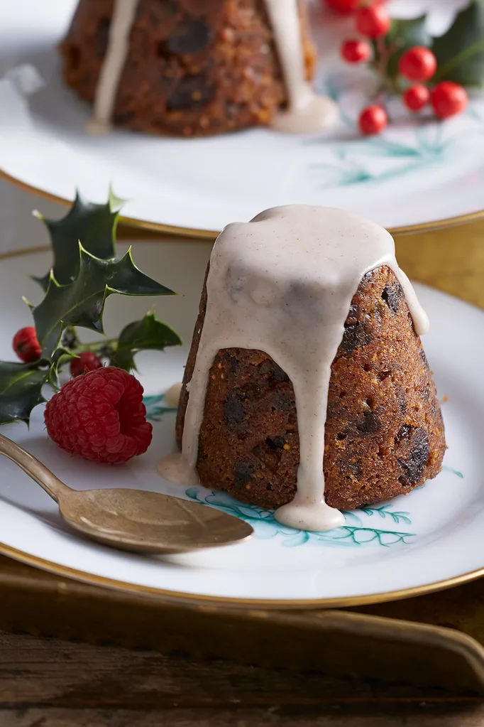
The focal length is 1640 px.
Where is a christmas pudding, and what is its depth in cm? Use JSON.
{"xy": [307, 371], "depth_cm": 37.4}
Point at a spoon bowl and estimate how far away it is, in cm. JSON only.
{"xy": [149, 520], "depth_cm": 36.5}
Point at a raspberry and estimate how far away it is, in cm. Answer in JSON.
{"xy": [100, 416], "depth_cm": 38.7}
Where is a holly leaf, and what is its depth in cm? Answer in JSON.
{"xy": [89, 295], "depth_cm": 39.1}
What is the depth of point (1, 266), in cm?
46.2
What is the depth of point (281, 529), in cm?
37.5
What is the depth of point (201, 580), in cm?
34.5
